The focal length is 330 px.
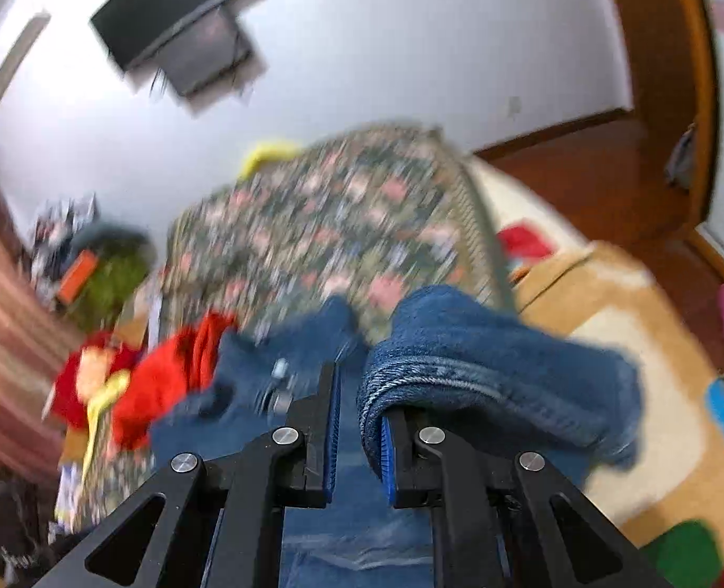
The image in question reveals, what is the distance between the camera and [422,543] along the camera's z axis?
166mm

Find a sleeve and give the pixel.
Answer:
(467,366)

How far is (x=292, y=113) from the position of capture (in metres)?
1.307

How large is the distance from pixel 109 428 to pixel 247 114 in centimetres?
137.2

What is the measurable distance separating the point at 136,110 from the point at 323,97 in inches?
37.09

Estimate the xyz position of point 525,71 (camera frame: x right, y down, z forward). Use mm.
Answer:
(841, -1123, 1209)

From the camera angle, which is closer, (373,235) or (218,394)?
(218,394)

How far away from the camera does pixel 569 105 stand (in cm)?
132.3

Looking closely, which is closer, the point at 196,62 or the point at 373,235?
the point at 373,235

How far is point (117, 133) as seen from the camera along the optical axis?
1.166 metres

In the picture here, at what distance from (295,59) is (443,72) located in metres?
0.676

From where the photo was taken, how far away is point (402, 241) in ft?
1.504

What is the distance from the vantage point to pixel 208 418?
1.214 ft

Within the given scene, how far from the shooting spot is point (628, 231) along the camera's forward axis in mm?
873

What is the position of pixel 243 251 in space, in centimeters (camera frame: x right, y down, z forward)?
(-26.0, -9.4, 67.7)

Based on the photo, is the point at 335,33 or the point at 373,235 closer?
the point at 373,235

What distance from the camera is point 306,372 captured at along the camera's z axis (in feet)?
1.165

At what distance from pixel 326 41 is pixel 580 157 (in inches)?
51.38
